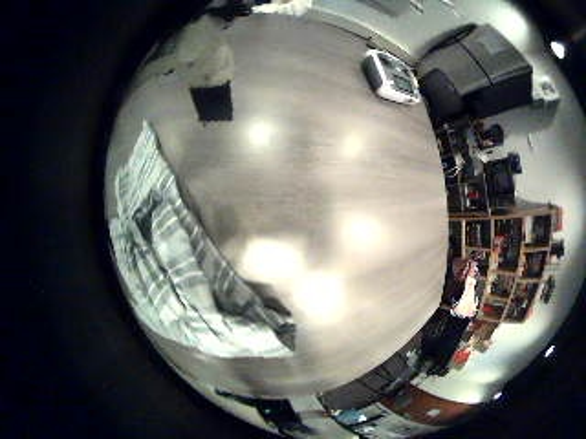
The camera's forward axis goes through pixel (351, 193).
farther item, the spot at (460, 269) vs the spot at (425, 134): the spot at (460, 269)
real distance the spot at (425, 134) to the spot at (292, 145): 0.40 metres
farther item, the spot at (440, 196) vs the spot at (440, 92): the spot at (440, 92)
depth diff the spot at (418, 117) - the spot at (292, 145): 0.20 metres
